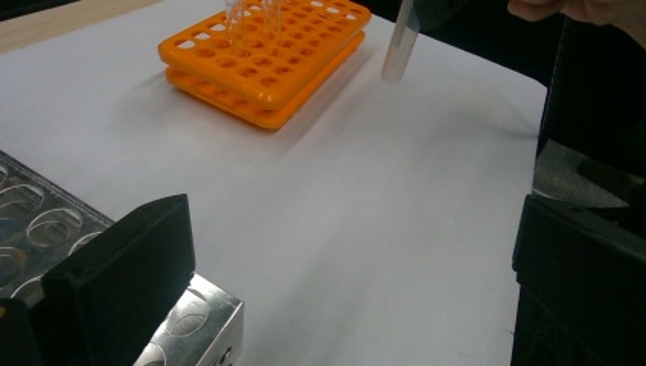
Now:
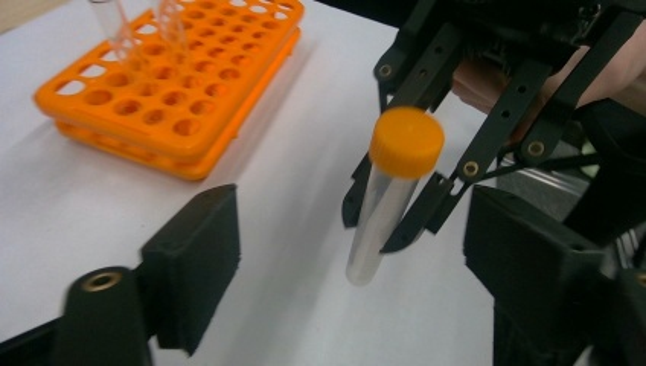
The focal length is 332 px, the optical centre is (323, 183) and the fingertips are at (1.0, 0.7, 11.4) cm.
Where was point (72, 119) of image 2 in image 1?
[184, 65]
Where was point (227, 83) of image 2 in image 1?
[305, 58]
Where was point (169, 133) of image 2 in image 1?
[257, 84]
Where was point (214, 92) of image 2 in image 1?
[293, 62]
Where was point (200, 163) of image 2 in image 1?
[276, 115]
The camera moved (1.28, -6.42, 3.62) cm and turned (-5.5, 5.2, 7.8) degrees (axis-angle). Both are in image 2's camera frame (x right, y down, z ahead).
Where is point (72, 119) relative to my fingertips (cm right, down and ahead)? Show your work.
Match in image 1: (184, 65)
Lens distortion: small
With the camera's turn undone = (184, 65) rotated by (5.5, -5.2, -7.8) degrees = (122, 45)
Parallax in y = 45 - 119 = -74 px
Pixels from centre = 45 - 183 = -138 px
Depth = (focal length · move down - pixels from centre · move ahead) / parallax = (332 · (-6.42) - (-138) · 3.62) / (-74) = (-2131.44 - (-499.56)) / (-74) = -1631.88 / (-74) = 22.1 cm
Right of the camera ≈ -16.9 cm
Down from the camera ≈ -4.3 cm
Offset = (right, down, depth) - fingertips = (-16.9, -4.3, 22.1) - (1.0, 0.7, 11.4) = (-17.9, -5.0, 10.7) cm
Between the fingers? no
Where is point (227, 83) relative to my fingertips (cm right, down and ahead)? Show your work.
Match in image 1: (305, 58)
Lens distortion: small
With the camera's turn undone = (305, 58) rotated by (5.5, -5.2, -7.8) degrees = (253, 24)
Parallax in y = 24 - 83 = -59 px
Pixels from centre = 24 - 183 = -159 px
Depth = (focal length · move down - pixels from centre · move ahead) / parallax = (332 · (-6.42) - (-159) · 3.62) / (-59) = (-2131.44 - (-575.58)) / (-59) = -1555.86 / (-59) = 26.4 cm
Right of the camera = (x - centre x) · depth / focal length = (227 - 323) · 26.4 / 332 = -7.6 cm
Down from the camera = (y - centre y) · depth / focal length = (83 - 183) · 26.4 / 332 = -8.0 cm
Offset = (right, down, depth) - fingertips = (-7.6, -8.0, 26.4) - (1.0, 0.7, 11.4) = (-8.6, -8.7, 15.0) cm
Between the fingers? no
